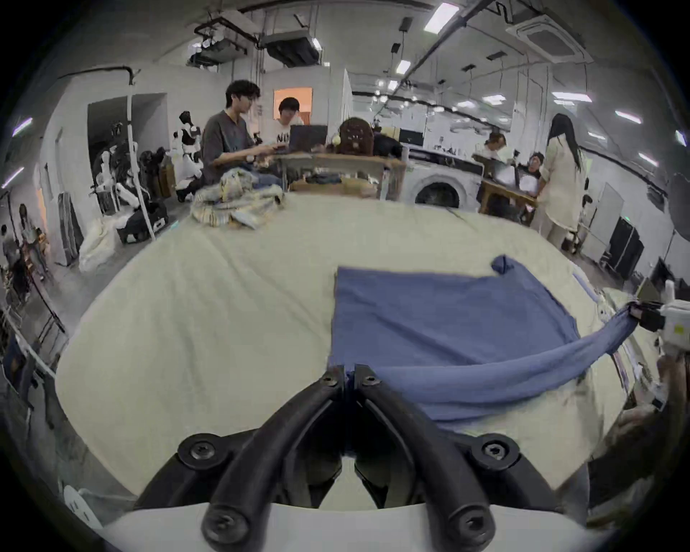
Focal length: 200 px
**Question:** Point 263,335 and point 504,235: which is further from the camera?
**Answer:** Point 504,235, it's more distant.

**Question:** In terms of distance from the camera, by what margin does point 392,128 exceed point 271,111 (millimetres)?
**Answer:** Point 392,128 is 1469 mm farther back.

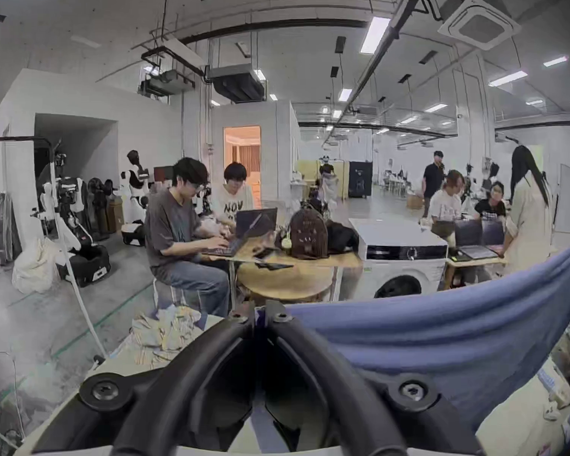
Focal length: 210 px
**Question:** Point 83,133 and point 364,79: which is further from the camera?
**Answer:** Point 364,79, it's more distant.

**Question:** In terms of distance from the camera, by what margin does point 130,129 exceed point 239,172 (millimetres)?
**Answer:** Point 130,129 is 1616 mm farther back.

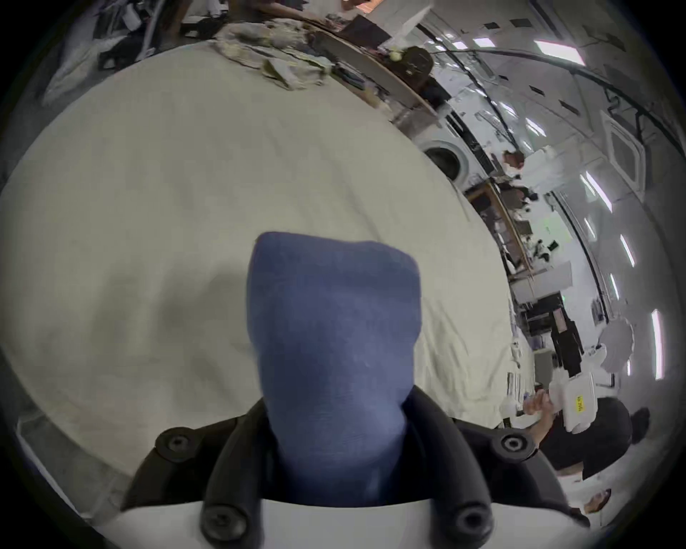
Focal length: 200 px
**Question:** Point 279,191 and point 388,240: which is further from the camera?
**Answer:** Point 388,240, it's more distant.

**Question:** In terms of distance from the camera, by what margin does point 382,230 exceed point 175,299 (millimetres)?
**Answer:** Point 382,230 is 209 mm farther back.

